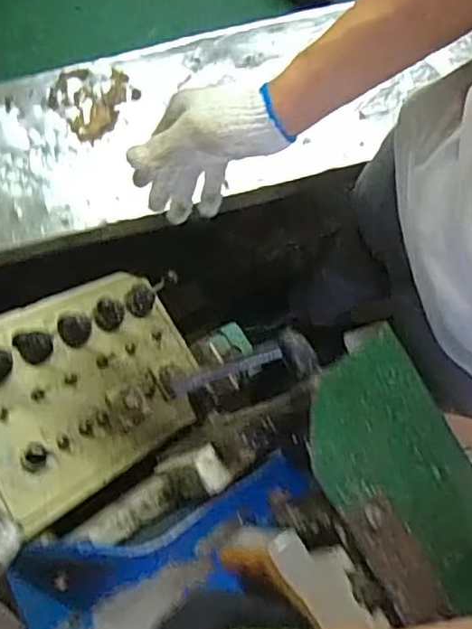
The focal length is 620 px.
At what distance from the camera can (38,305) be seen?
73.8cm

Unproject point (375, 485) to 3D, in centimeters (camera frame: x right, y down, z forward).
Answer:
(8.4, 10.3, 42.7)

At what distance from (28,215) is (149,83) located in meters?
0.241

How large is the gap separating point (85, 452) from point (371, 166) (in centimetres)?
43.9

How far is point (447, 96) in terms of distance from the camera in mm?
519

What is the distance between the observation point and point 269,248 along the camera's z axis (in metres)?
1.462

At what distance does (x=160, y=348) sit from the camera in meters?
0.837

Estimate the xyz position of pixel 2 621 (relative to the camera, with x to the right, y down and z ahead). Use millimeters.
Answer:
(-156, 196, 418)

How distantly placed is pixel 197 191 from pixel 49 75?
33.8 centimetres

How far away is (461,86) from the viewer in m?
0.512

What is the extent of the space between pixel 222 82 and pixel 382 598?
637 millimetres

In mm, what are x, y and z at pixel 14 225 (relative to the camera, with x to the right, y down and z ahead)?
(-284, -117, 755)

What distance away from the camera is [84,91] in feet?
2.568

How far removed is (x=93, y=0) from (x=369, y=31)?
1.896ft

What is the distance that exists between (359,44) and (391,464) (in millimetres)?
303

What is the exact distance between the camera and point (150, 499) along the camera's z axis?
25.57 inches

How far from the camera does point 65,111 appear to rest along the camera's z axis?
77.8 cm

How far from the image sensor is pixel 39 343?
68.3 cm
